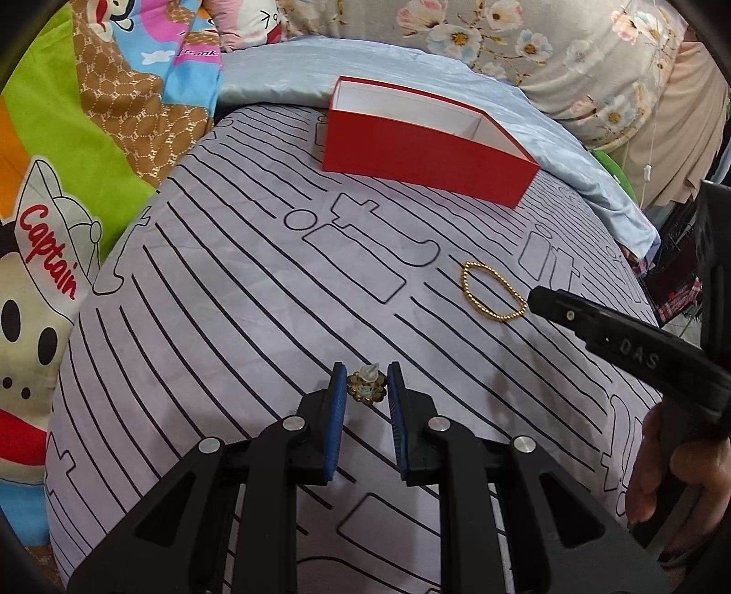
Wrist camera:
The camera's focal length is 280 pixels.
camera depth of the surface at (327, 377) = 147 millimetres
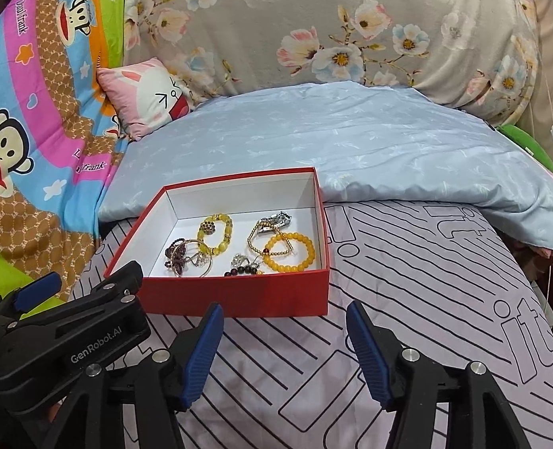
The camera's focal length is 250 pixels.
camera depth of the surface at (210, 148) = 524 millimetres
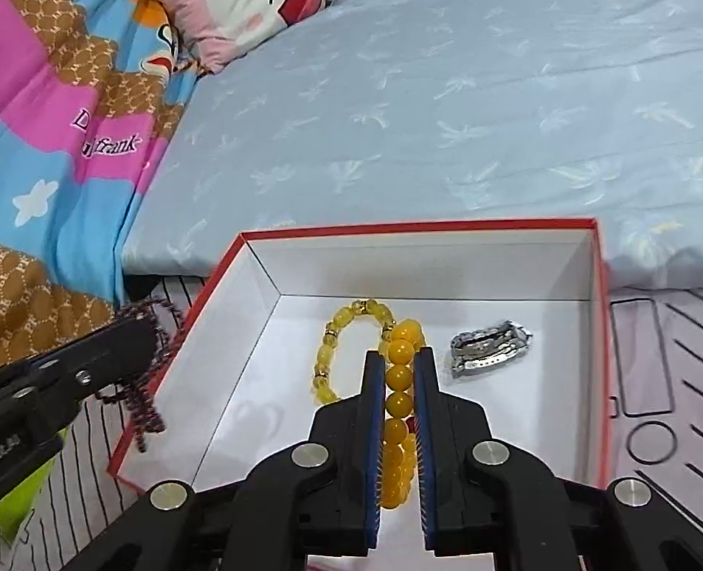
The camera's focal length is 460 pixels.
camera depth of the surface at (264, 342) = 323 millimetres
